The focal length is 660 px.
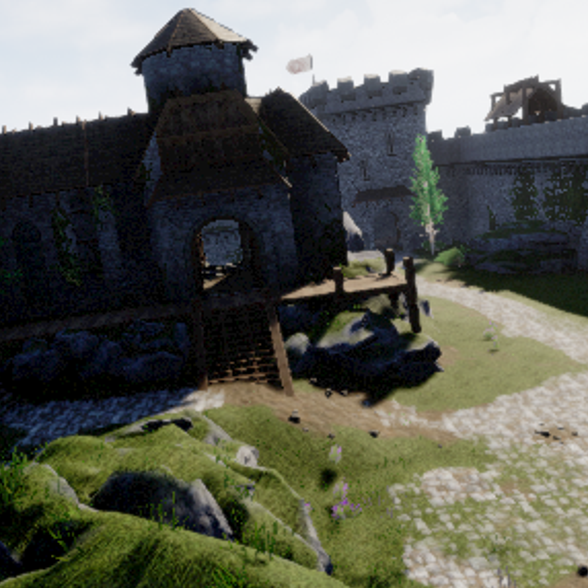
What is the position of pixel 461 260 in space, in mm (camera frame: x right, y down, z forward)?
(12766, -2784, 52684)

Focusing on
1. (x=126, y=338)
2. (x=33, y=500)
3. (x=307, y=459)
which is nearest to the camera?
(x=33, y=500)

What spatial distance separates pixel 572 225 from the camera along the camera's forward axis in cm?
5051

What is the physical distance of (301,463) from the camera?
2030cm

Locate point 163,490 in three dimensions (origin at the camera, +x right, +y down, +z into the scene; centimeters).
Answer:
(-284, 417, 1406)

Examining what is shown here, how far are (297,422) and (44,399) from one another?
9.91 metres

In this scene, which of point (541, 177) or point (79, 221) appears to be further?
point (541, 177)

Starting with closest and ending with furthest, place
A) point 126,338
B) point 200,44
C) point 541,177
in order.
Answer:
point 126,338 < point 200,44 < point 541,177

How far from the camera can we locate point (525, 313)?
121ft

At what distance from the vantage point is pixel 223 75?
3147 centimetres

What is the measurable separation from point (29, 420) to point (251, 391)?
25.7 ft

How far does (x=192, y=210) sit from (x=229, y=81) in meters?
7.40

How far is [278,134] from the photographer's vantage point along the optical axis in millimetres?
31975

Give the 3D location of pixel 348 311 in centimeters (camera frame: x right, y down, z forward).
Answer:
(211, 65, 2734)

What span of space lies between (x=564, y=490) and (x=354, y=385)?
8.72 meters

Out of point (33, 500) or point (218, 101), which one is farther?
point (218, 101)

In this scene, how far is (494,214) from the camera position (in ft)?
209

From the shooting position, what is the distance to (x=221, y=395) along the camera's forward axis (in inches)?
907

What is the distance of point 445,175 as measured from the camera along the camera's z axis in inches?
2724

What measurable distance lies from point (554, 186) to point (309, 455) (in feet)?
129

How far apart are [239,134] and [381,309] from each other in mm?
10237

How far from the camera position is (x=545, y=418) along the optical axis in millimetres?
23125

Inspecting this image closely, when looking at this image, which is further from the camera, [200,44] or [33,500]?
[200,44]
